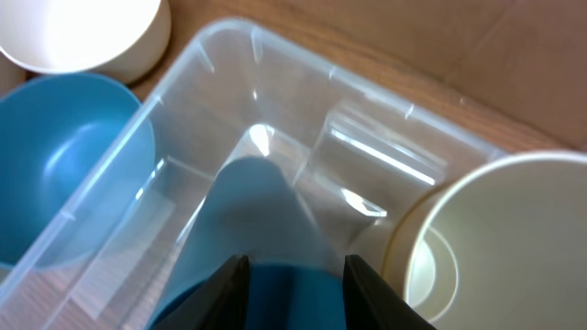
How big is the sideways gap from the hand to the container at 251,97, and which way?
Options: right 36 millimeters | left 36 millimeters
left 36 millimeters
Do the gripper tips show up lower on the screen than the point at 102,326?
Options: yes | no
no
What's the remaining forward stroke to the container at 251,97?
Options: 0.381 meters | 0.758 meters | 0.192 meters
0.192 meters
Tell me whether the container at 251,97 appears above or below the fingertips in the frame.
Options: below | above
above
